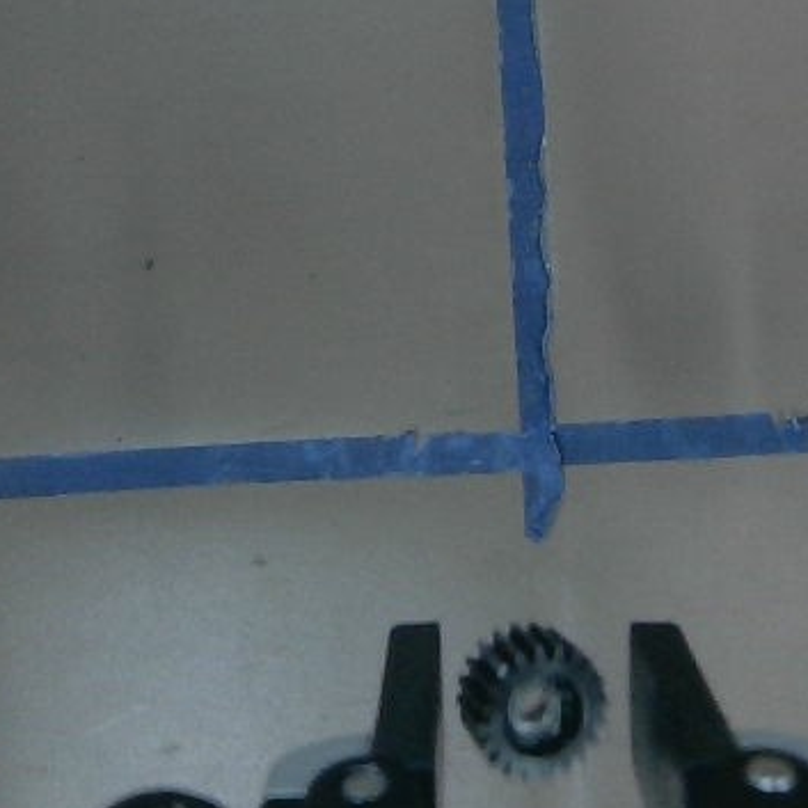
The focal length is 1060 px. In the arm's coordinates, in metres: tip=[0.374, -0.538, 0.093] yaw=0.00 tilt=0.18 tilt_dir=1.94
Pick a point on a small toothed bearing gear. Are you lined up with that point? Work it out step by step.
Small toothed bearing gear: at (534, 699)
Spot straight below the gripper: (533, 689)
Gap right in the image ≈ 0.000 m
Gap up in the image ≈ 0.000 m
Image right, in the arm's axes = (cos(yaw), sin(yaw)) = (cos(0.00), sin(0.00)) = (1.000, 0.000)
Image up, in the arm's axes = (-sin(yaw), cos(yaw)) = (0.000, 1.000)
Move = gap right × image right + gap up × image up = 0.000 × (1.000, 0.000) + 0.000 × (0.000, 1.000) = (0.000, 0.000) m
Target = tip + move = (0.374, -0.538) + (0.000, 0.000) = (0.374, -0.538) m
Distance to move = √(0.000² + 0.000²) = 0.000 m
Lined up (within 0.02 m)? 0.000 < 0.02, so yes
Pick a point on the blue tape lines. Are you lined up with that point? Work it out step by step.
Blue tape lines: at (511, 99)
Spot straight below the gripper: (533, 689)
Gap right in the image ≈ -0.003 m
Gap up in the image ≈ 0.112 m
Image right, in the arm's axes = (cos(yaw), sin(yaw)) = (cos(0.00), sin(0.00)) = (1.000, 0.000)
Image up, in the arm's axes = (-sin(yaw), cos(yaw)) = (0.000, 1.000)
Move = gap right × image right + gap up × image up = -0.003 × (1.000, 0.000) + 0.112 × (0.000, 1.000) = (-0.003, 0.112) m
Target = tip + move = (0.374, -0.538) + (-0.003, 0.112) = (0.371, -0.426) m
Distance to move = √((-0.003)² + 0.112²) = 0.112 m
Lined up (within 0.02 m)? 0.112 ≥ 0.02, so no
